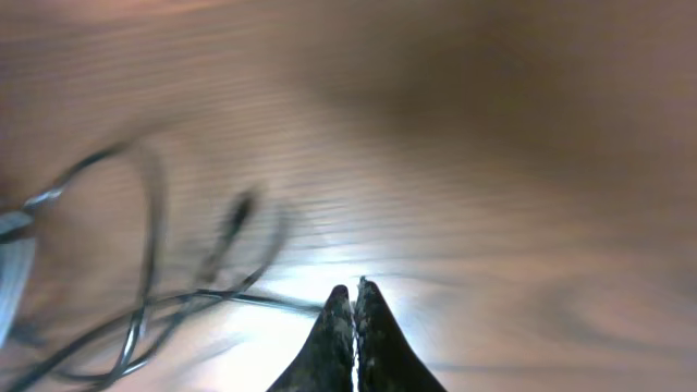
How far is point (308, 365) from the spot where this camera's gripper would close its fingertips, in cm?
3.6

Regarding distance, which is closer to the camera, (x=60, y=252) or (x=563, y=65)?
(x=563, y=65)

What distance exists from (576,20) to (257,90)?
0.178m

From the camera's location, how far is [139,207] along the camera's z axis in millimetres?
217

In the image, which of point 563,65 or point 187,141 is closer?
point 563,65

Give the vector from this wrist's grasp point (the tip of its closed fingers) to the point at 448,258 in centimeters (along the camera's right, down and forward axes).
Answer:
(5.8, 0.1, 10.5)

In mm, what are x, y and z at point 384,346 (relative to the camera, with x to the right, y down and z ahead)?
(7, 28, 66)

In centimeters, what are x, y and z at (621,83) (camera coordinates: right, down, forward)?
(14.6, -5.9, 18.6)

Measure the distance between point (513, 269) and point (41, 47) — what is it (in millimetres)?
312

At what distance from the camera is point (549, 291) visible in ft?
0.642

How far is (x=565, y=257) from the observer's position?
0.194 m

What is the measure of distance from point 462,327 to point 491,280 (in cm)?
3.2

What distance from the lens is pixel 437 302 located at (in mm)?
202

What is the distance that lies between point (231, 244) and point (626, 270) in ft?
0.732

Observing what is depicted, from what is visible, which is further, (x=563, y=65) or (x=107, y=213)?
(x=107, y=213)

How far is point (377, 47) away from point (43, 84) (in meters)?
0.208

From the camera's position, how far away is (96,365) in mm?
227

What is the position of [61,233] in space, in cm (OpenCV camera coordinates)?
(-18.1, 2.5, 22.3)

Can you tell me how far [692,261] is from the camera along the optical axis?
0.187m

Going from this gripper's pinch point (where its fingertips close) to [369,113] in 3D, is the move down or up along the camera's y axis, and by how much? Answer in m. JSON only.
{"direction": "up", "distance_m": 0.080}

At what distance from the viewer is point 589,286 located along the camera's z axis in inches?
7.61

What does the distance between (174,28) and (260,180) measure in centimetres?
10.3

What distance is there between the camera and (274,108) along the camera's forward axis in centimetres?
20.5

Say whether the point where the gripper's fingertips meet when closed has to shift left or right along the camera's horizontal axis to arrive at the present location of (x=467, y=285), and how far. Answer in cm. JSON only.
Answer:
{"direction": "right", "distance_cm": 7.0}

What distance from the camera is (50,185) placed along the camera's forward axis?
8.72 inches
